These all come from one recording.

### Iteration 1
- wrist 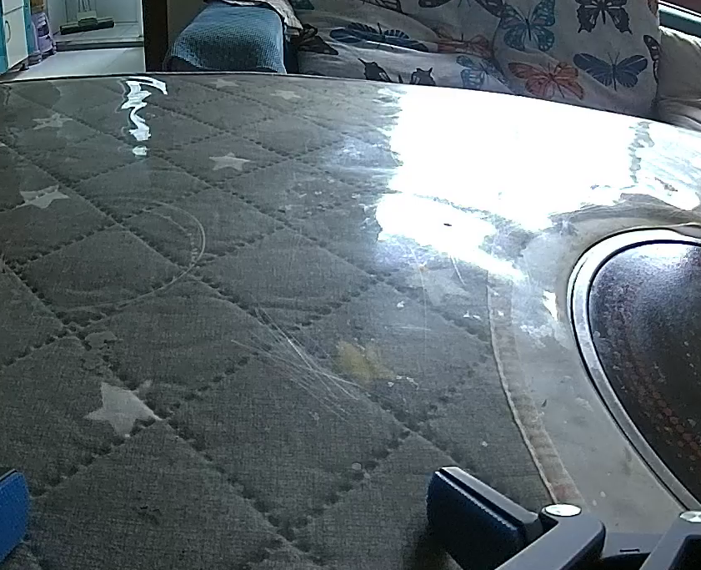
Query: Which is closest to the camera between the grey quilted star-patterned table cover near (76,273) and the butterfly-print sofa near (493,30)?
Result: The grey quilted star-patterned table cover
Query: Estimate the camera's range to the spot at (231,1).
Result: Around 56.2 inches
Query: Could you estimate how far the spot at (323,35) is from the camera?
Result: Around 60.3 inches
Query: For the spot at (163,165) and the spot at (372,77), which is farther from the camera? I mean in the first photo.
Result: The spot at (372,77)
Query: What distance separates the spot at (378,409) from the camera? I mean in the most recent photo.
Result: Around 7.2 inches

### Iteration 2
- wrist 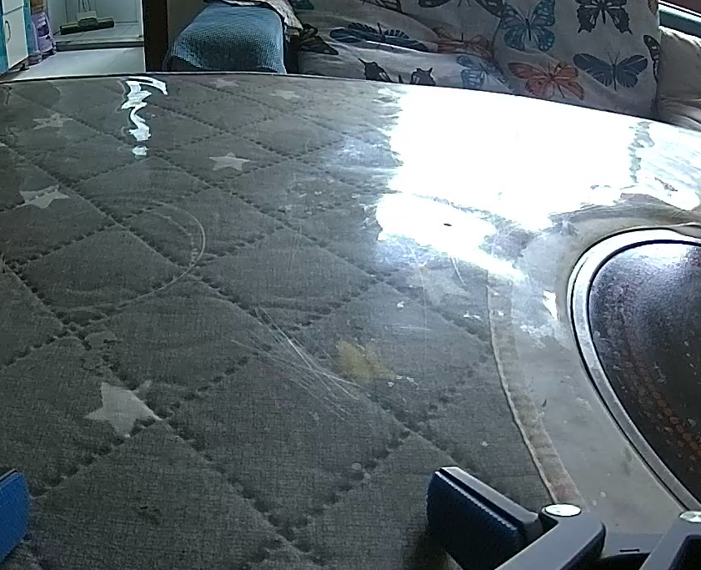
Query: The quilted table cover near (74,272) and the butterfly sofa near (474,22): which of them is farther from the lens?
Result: The butterfly sofa
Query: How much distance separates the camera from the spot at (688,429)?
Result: Around 7.7 inches
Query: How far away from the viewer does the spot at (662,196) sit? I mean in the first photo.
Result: Around 14.4 inches
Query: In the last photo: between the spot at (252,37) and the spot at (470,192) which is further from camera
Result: The spot at (252,37)

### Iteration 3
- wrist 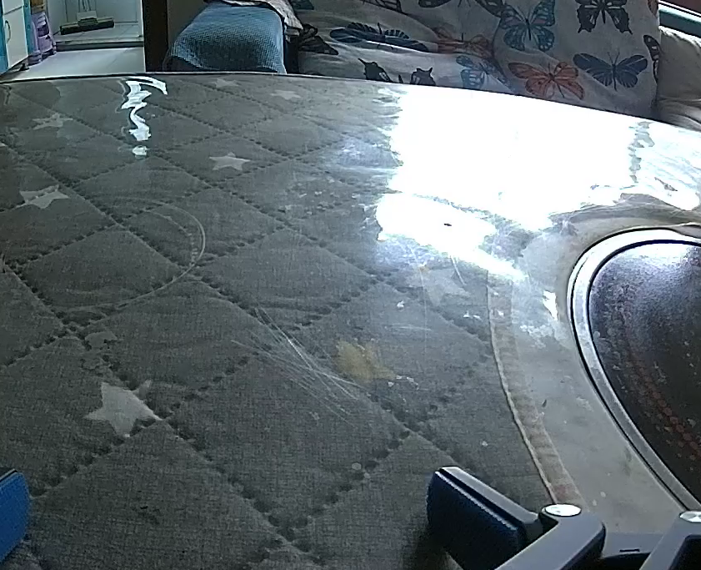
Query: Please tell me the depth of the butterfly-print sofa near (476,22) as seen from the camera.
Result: Around 63.7 inches
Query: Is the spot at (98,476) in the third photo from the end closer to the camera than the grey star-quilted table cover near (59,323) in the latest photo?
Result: Yes
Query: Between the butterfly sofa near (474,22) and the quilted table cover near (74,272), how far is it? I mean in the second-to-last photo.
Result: Around 65.1 inches
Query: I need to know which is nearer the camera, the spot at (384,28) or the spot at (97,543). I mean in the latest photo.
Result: The spot at (97,543)
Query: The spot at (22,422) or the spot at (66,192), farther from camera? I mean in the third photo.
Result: The spot at (66,192)
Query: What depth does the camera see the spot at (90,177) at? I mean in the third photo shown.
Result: Around 11.3 inches
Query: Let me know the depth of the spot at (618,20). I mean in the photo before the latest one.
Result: Around 63.5 inches
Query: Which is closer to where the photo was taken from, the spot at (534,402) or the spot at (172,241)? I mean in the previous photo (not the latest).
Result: The spot at (534,402)
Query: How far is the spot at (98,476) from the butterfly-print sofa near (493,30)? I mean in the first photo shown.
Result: Around 68.7 inches
